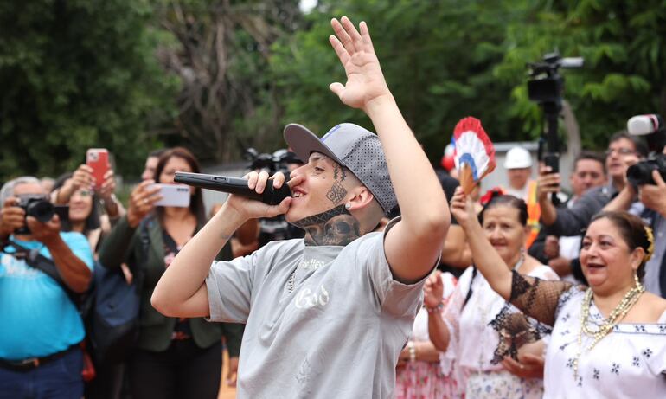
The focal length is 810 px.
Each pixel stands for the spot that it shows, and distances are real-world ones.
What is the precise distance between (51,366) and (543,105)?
3.58 m

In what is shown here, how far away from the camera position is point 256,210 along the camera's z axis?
2.65 meters

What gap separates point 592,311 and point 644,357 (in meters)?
0.34

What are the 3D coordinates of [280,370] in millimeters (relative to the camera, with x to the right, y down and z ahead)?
(-161, 526, 2482)

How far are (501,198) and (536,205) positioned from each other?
179 centimetres

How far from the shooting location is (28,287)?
15.6 feet

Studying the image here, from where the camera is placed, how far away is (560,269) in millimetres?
5605

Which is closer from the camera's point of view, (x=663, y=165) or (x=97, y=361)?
(x=663, y=165)

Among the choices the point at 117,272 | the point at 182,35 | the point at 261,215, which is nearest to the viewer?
the point at 261,215

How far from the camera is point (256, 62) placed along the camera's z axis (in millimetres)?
25375

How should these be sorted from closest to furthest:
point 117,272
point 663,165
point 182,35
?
point 663,165, point 117,272, point 182,35

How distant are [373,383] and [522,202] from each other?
2.39 m

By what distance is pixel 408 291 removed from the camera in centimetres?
234

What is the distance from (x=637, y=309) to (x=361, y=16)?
13.5 m

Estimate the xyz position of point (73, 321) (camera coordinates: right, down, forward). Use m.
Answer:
(-1.57, 0.74, 4.90)

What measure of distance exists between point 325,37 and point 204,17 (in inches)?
351

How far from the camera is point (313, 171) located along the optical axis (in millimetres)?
2670

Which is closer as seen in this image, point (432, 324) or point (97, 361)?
point (432, 324)

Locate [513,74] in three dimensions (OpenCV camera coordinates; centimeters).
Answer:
(294, -203, 1315)

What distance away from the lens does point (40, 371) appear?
4668 mm

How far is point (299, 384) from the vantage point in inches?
95.0

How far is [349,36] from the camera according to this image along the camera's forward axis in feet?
7.67
